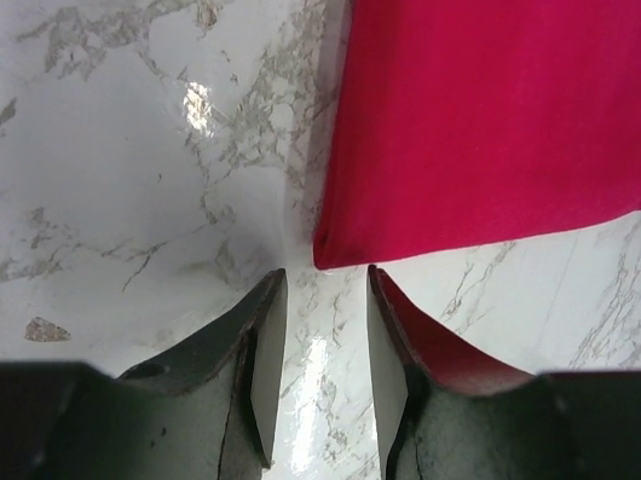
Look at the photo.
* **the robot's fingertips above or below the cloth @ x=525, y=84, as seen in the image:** below
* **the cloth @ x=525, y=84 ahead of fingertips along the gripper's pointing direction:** 6 cm
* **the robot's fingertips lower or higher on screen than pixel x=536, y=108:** lower
